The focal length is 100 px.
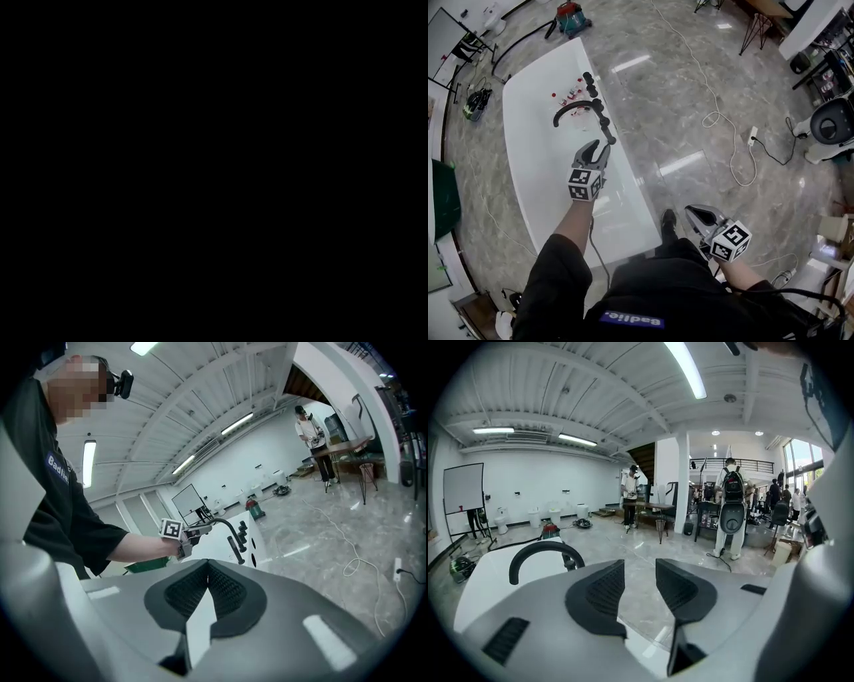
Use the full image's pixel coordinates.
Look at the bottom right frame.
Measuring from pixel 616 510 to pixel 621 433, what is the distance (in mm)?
2999

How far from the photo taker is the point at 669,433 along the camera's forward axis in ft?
7.709

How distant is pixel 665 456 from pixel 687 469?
1238 millimetres

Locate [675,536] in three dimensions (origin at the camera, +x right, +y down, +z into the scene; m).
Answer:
(0.838, 0.614, 2.327)

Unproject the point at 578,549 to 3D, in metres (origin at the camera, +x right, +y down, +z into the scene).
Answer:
(-1.160, 0.697, 1.603)

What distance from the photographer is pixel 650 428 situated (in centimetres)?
248.9

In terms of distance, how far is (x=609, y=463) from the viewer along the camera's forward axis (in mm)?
4832

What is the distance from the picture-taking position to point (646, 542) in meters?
2.065

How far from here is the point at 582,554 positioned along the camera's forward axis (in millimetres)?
1492

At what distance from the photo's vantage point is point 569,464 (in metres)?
3.352

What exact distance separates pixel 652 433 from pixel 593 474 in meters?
3.130

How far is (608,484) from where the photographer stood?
197.83 inches

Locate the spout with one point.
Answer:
[543, 546]

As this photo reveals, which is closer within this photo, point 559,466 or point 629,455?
point 559,466

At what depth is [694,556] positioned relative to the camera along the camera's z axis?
1.530 metres

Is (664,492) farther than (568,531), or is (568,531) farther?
(664,492)

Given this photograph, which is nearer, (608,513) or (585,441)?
(585,441)

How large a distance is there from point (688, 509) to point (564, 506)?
184.24 inches
